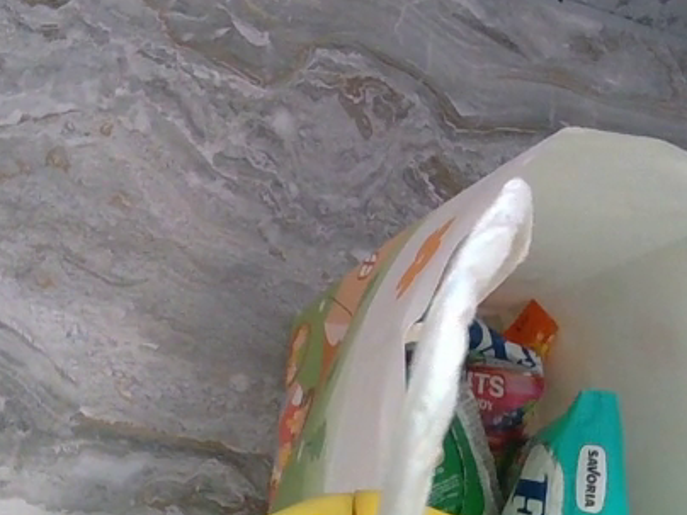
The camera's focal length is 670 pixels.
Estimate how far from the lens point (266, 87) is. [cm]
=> 44.6cm
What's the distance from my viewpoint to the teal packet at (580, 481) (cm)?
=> 23.8cm
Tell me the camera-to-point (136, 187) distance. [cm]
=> 39.8cm
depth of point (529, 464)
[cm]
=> 25.8cm
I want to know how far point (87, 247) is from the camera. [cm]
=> 37.8cm
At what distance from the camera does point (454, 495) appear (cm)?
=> 25.9cm
